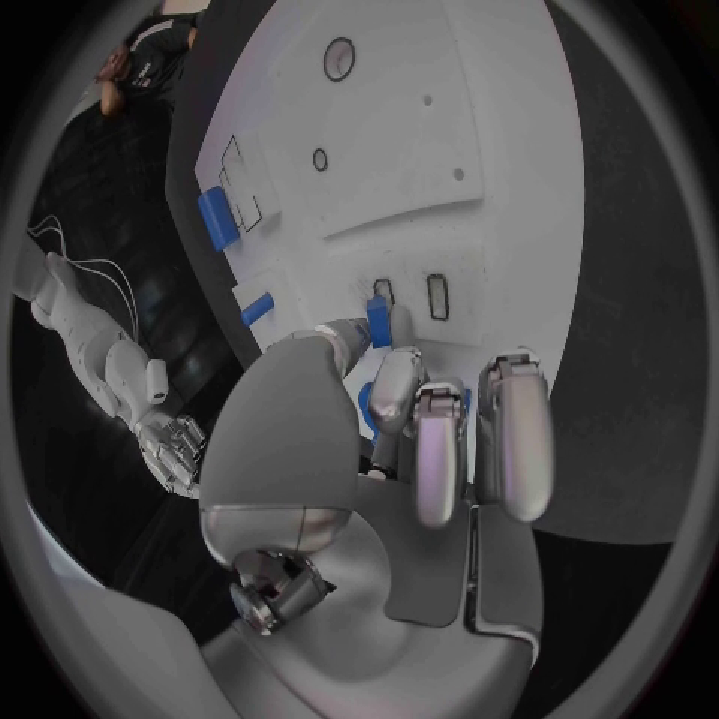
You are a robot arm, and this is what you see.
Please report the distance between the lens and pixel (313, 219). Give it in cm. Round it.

Around 13 cm.

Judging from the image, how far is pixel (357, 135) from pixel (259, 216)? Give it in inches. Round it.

Around 4 in, point to point.

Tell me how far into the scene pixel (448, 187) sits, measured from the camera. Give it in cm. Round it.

The camera is 8 cm from pixel (448, 187).

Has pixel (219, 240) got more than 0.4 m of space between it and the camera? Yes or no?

no

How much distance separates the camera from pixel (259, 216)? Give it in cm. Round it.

Somewhere near 14 cm.

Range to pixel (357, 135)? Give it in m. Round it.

0.08 m or so.

